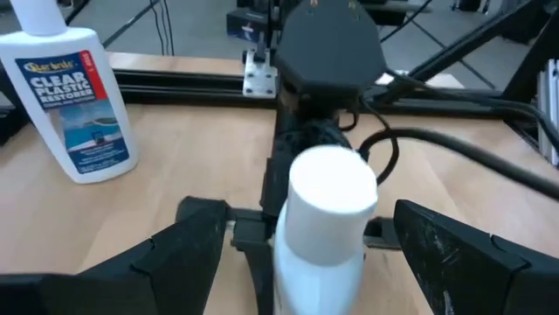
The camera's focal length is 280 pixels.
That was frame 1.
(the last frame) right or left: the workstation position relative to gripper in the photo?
Left.
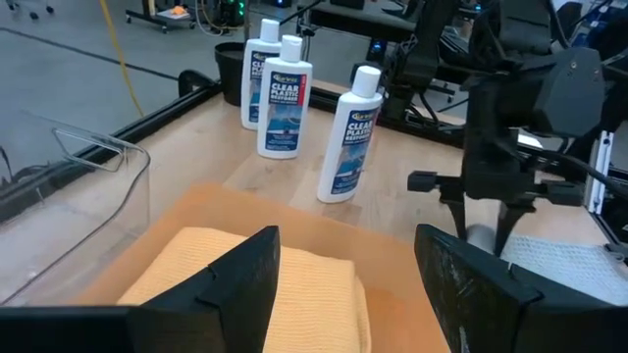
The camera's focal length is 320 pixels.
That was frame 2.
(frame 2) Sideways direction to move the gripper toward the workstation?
Left.
